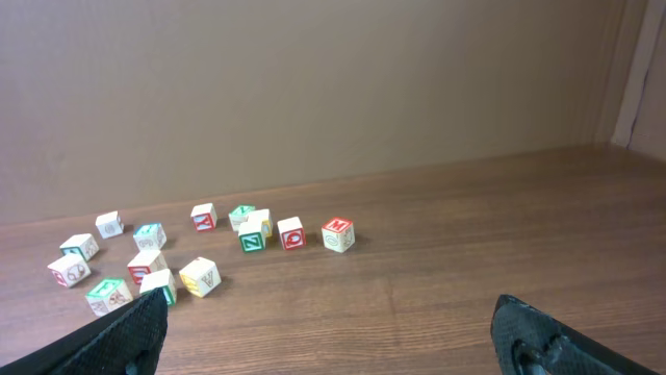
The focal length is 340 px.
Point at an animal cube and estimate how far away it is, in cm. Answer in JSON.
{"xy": [200, 275], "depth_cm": 38.1}
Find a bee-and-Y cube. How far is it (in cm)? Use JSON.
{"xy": [149, 261], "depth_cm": 41.5}
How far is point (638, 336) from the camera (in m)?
0.27
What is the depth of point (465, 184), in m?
0.55
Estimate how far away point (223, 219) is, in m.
0.55
